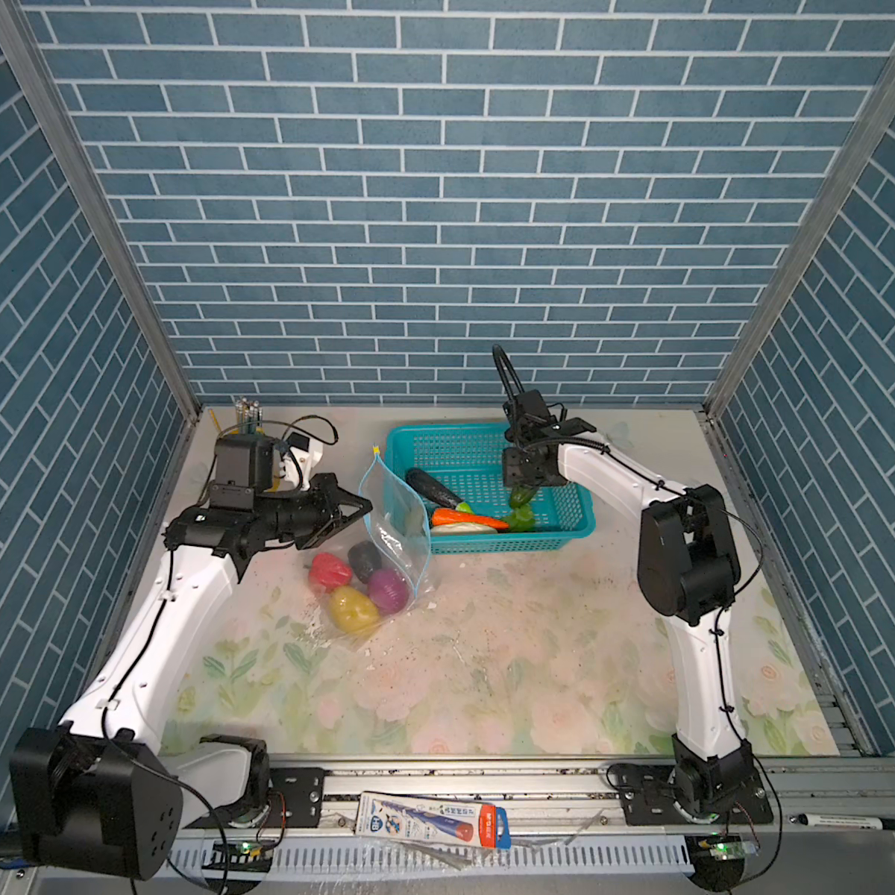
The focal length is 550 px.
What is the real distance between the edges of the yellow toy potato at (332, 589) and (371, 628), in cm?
8.7
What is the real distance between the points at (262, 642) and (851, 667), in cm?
94.8
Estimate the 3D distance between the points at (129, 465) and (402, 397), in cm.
56.9
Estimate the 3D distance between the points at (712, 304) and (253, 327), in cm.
91.1
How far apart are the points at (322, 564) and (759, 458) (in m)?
0.892
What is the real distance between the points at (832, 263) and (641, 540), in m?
0.677
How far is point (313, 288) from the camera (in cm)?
103.8
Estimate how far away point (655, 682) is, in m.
0.860
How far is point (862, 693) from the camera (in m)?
0.852
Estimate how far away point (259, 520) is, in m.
0.591
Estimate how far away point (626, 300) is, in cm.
106.2
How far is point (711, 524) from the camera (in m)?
0.595
